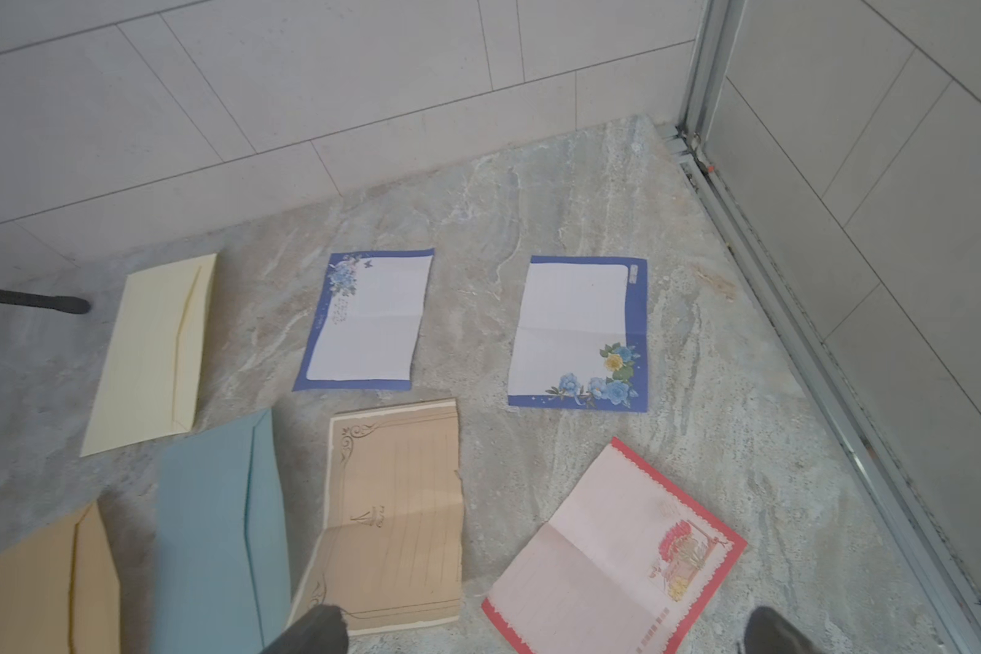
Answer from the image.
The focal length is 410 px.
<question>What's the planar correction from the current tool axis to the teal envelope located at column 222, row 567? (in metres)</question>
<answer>You'd move 0.271m left and 0.196m down.</answer>
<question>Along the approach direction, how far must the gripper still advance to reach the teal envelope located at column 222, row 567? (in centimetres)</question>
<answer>The teal envelope located at column 222, row 567 is 18.7cm ahead.</answer>
